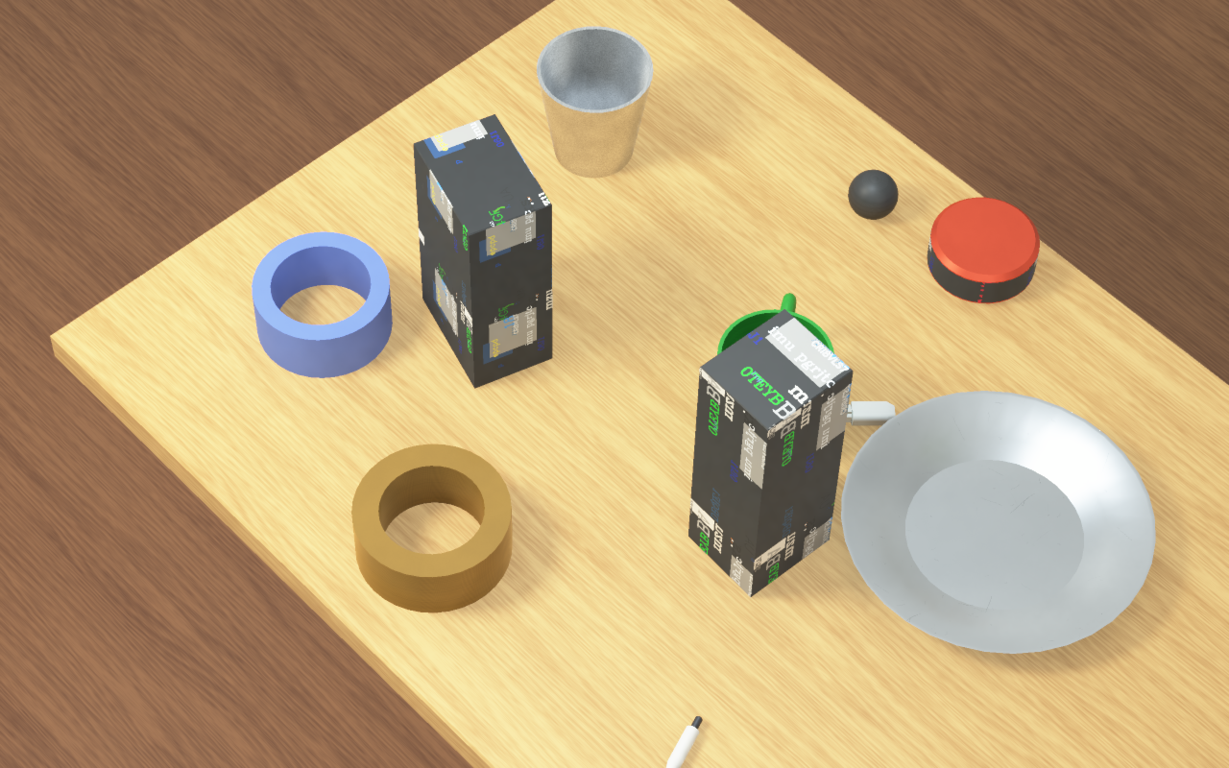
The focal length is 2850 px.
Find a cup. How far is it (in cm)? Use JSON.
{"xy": [598, 85], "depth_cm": 230.0}
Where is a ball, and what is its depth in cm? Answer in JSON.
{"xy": [873, 194], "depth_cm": 224.0}
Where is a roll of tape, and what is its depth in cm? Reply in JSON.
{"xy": [423, 485], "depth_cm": 208.4}
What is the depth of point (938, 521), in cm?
209.7
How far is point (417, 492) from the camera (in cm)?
208.9
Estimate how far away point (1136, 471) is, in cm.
210.1
